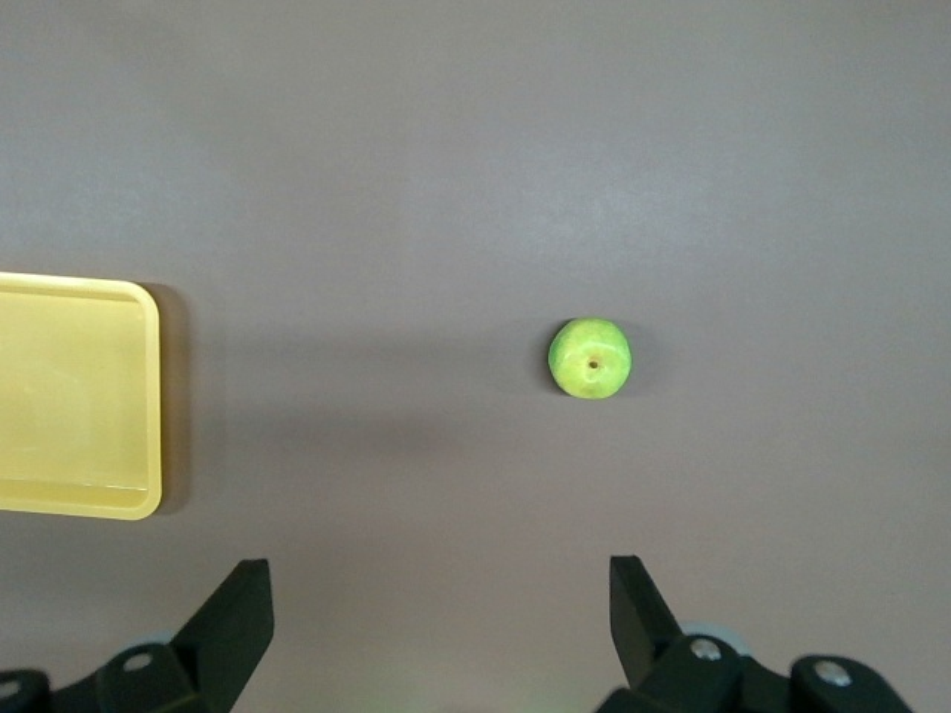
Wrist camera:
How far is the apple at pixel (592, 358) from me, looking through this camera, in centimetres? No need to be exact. 55 centimetres
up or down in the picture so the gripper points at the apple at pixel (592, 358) up
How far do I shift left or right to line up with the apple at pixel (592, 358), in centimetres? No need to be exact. 12 centimetres right
